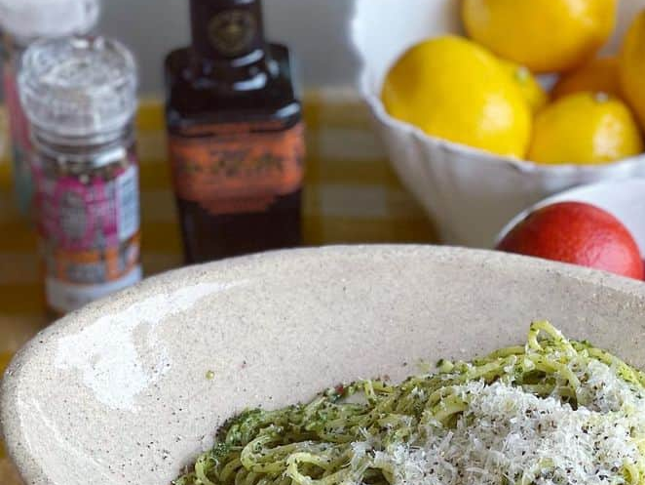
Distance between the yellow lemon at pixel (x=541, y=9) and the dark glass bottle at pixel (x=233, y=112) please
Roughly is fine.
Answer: 16 centimeters
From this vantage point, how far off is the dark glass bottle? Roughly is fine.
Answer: 102 centimeters
